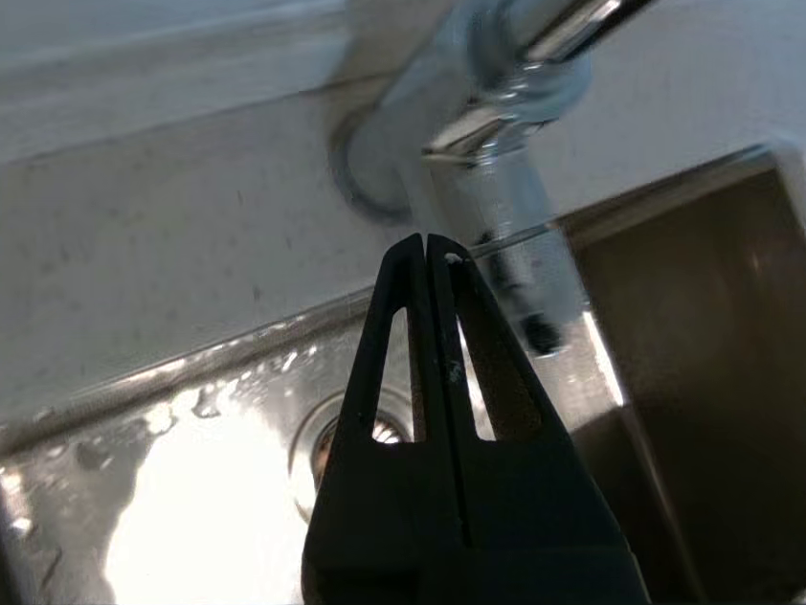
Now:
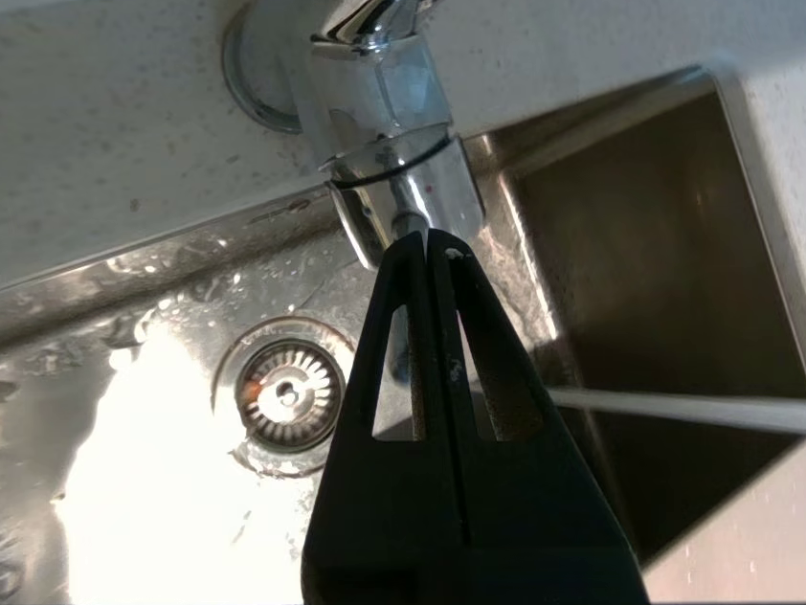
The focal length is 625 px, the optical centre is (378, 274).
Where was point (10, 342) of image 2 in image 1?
[107, 413]
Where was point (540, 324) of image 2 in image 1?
[605, 391]
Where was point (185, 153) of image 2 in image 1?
[299, 246]
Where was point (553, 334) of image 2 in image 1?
[619, 401]
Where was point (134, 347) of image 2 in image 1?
[217, 417]
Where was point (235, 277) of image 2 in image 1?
[312, 348]
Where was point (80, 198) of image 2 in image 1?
[210, 289]
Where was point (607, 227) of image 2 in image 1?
[672, 296]
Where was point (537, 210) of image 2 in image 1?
[597, 279]
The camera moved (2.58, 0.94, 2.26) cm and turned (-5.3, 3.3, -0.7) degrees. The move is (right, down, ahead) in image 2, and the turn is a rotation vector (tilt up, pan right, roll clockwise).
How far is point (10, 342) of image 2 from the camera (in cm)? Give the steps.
Match in image 1: (107, 413)
Lens distortion: small
Without the rotation = (107, 413) rotated by (5.3, -3.3, 0.7) degrees = (67, 353)
Disparity in x = 67 - 10 = 57 px
Pixels from centre = 67 - 378 = -311 px
Depth = (focal length · move right - pixels from centre · move ahead) / disparity = (625 · 2.58 - (-311) · 2.26) / 57 = (1612.5 - (-702.86)) / 57 = 2315.36 / 57 = 40.6 cm
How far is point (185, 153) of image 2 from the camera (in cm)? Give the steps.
Match in image 1: (299, 246)
Lens distortion: small
Without the rotation = (299, 246) rotated by (5.3, -3.3, 0.7) degrees = (262, 186)
Disparity in x = 262 - 185 = 77 px
Pixels from centre = 262 - 378 = -116 px
Depth = (focal length · move right - pixels from centre · move ahead) / disparity = (625 · 2.58 - (-116) · 2.26) / 77 = (1612.5 - (-262.16)) / 77 = 1874.66 / 77 = 24.3 cm
